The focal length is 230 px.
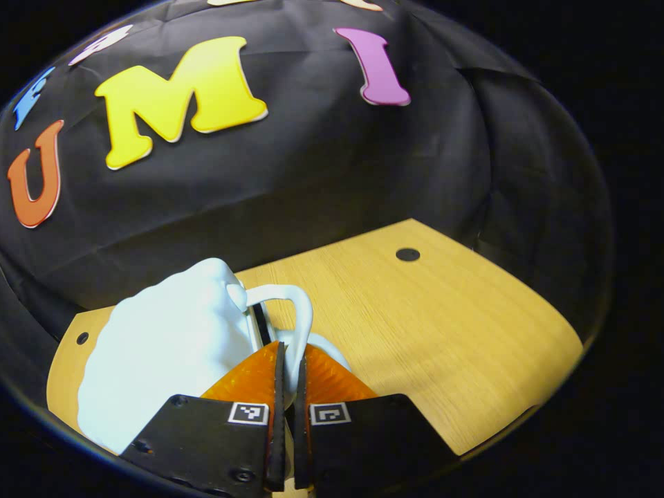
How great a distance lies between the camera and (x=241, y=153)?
34.2 cm

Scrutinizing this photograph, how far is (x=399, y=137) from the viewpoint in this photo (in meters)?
0.447

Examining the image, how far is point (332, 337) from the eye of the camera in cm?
29.8

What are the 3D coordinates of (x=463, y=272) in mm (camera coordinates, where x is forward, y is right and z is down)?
(385, 267, 50)

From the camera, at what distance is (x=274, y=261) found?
48.9cm

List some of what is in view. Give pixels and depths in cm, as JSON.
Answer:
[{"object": "tabletop", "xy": [441, 331], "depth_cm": 27.5}, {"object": "pale suitcase", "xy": [164, 353], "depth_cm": 10.6}]

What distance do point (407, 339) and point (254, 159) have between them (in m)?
0.425

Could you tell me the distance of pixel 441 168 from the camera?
52.7 cm

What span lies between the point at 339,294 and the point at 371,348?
0.131 m

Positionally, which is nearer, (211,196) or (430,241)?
(211,196)

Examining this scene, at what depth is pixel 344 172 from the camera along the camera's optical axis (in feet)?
1.447

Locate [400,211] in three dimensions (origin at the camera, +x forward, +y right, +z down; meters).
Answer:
(0.551, 0.183, -0.109)

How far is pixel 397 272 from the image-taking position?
1.352 feet

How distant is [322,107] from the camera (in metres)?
0.354

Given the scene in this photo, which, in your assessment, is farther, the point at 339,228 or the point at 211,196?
the point at 339,228

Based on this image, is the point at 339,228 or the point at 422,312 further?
the point at 339,228

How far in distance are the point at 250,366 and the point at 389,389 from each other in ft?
0.644

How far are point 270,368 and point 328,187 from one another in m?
0.410
